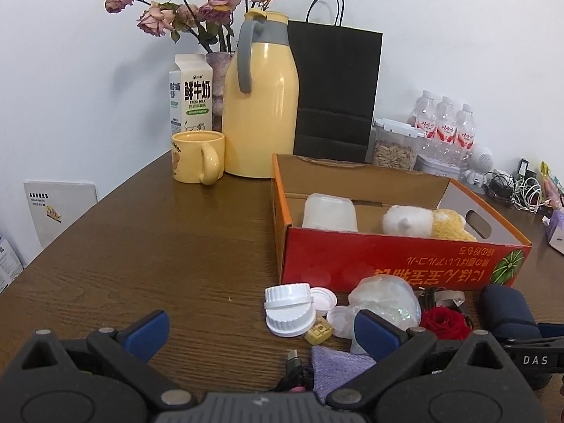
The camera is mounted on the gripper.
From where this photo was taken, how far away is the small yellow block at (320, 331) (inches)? 8.7 inches
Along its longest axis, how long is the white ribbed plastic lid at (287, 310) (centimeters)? 3.9 centimeters
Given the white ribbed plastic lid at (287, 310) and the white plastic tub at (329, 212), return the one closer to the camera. the white ribbed plastic lid
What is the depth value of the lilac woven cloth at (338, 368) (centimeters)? 19.5 centimeters
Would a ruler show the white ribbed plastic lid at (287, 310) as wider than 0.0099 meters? yes
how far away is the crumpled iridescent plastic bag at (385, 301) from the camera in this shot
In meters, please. 0.192 meters
